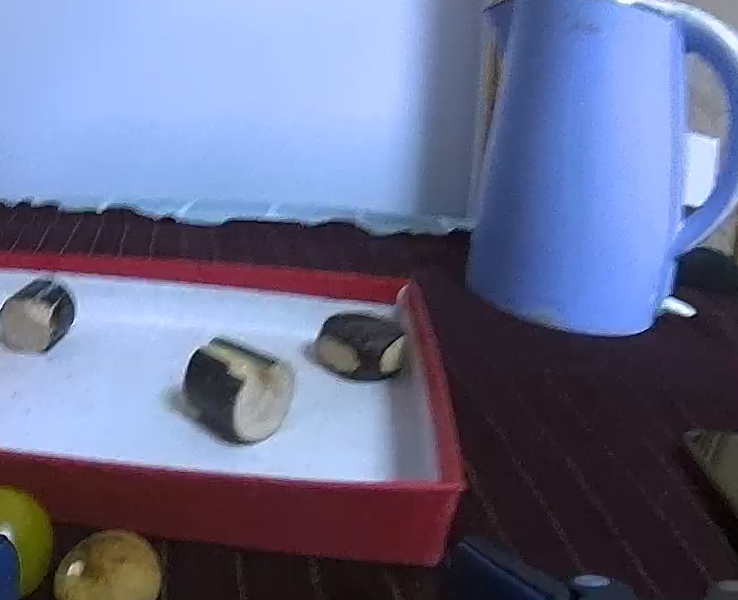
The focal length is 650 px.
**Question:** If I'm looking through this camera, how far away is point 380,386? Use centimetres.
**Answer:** 31.8

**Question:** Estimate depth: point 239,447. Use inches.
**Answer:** 10.0

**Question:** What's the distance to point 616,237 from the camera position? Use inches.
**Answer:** 16.8

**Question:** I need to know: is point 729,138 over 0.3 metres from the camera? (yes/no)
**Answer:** yes

